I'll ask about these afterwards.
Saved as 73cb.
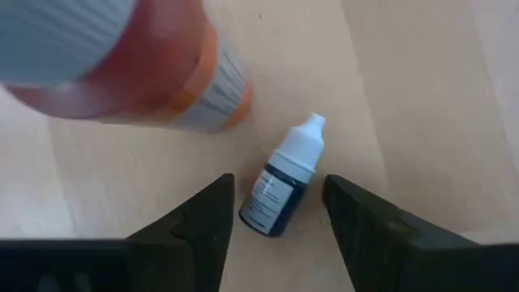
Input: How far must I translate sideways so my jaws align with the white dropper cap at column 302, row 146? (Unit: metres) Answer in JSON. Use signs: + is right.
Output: {"right_m": 0.005}
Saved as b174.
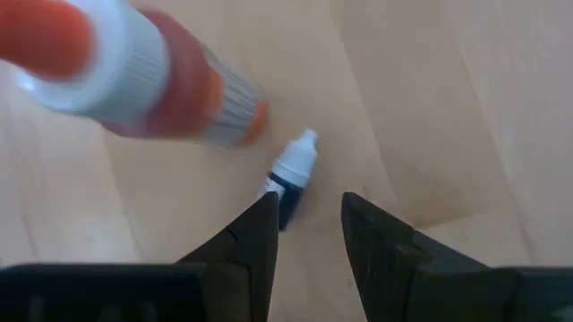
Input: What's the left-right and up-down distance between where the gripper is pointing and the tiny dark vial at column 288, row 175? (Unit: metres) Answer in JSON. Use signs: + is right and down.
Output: {"right_m": -0.010, "down_m": -0.003}
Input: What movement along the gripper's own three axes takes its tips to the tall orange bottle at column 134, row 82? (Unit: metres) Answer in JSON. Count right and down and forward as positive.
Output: {"right_m": -0.044, "down_m": -0.049, "forward_m": -0.030}
